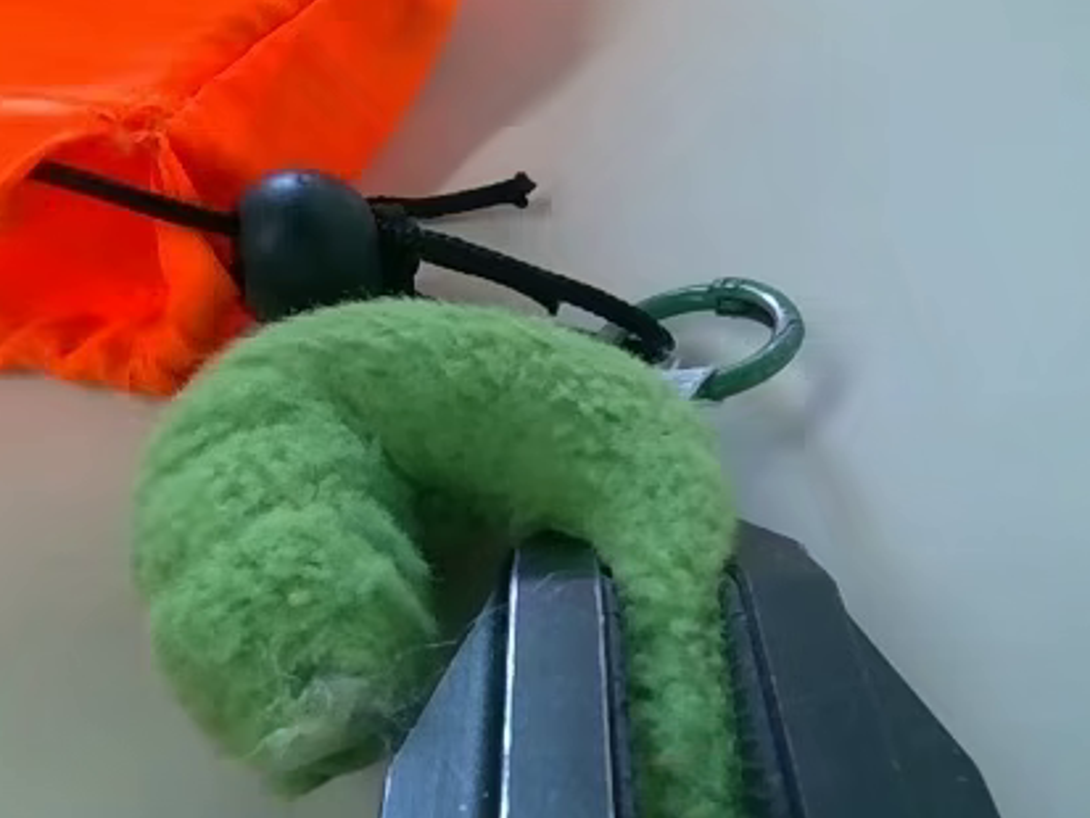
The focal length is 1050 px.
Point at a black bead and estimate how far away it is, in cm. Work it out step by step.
Location: (307, 228)
Edge pixels: (240, 252), (375, 228)
Span in the image = √((375 − 240)² + (252 − 228)²) = 137 px
Actual span ≈ 1.6 cm
Depth = focal length × actual span ÷ span in the image = 1050 × 1.6 ÷ 137 = 12.3 cm
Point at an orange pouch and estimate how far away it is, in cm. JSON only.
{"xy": [178, 32], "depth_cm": 14.8}
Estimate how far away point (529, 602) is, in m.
0.08
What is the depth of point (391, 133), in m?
0.16
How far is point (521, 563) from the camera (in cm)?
8.2
